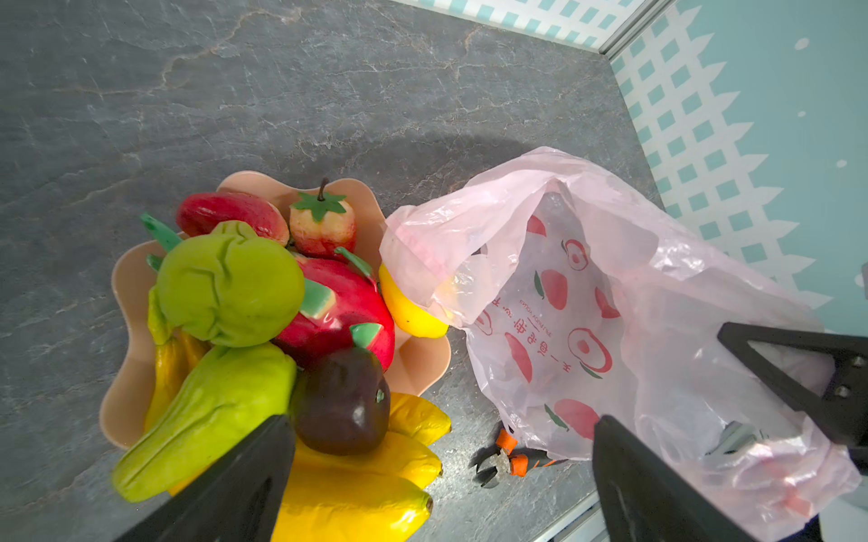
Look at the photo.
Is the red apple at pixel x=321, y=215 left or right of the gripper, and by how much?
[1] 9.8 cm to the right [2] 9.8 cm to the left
2
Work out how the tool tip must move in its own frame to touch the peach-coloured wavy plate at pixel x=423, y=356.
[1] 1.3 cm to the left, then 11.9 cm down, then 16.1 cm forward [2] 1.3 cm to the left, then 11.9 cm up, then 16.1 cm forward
1
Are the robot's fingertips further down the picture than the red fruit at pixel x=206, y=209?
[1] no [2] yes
2
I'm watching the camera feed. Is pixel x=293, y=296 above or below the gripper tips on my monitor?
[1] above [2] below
1
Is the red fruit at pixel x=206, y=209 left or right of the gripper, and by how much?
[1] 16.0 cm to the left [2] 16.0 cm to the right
1
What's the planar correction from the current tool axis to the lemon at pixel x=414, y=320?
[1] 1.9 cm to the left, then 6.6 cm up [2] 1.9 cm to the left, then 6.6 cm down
2
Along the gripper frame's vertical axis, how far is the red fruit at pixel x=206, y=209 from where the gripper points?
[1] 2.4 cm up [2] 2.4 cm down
1
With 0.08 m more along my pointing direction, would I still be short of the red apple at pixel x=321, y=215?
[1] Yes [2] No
1
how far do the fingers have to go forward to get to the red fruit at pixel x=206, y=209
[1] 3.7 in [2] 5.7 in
2
